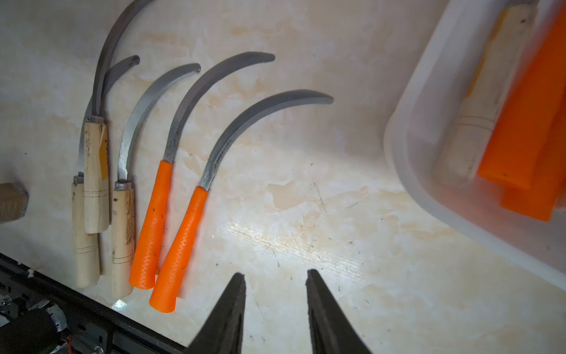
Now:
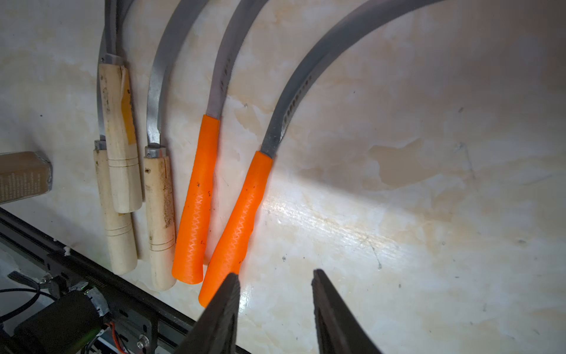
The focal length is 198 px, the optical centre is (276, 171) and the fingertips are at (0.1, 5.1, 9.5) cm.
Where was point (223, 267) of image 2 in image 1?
[170, 273]
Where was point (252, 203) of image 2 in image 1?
[192, 223]
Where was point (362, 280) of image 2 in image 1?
[268, 276]
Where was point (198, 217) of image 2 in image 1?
[152, 234]
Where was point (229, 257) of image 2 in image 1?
[175, 265]
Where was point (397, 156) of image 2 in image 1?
[282, 190]
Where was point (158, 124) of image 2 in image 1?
[127, 165]
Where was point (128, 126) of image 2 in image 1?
[102, 166]
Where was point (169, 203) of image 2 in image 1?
[131, 225]
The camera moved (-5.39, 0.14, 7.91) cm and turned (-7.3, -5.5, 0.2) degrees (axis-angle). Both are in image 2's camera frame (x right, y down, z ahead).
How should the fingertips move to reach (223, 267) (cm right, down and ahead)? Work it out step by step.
Match in image 1: (170, 273)
Lens distortion: small, but non-square pixels can throw off triangulation
Depth ≈ 17.7 cm
Right of the camera ≈ -4.8 cm
Down from the camera ≈ 7.9 cm
Offset = (right, down, depth) - fingertips = (-4.8, 7.9, 17.7) - (0.1, 5.1, 9.5) = (-4.9, 2.8, 8.2) cm
Between the fingers? no
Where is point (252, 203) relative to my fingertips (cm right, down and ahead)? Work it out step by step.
Match in image 1: (192, 223)
Lens distortion: small
Without the rotation = (192, 223) rotated by (7.3, 5.5, -0.2) degrees = (215, 196)
Disparity in x = 215 - 252 = -37 px
Pixels from centre = 215 - 276 = -61 px
Depth = (focal length × move right - pixels from centre × move ahead) / disparity = (198 × (-5.39) - (-61) × 7.91) / (-37) = (-1067.22 - (-482.51)) / (-37) = -584.71 / (-37) = 15.8 cm
Right of the camera ≈ -2.0 cm
Down from the camera ≈ 2.4 cm
Offset = (right, down, depth) - fingertips = (-2.0, 2.4, 15.8) - (0.1, 5.1, 9.5) = (-2.1, -2.7, 6.3) cm
Between the fingers? no
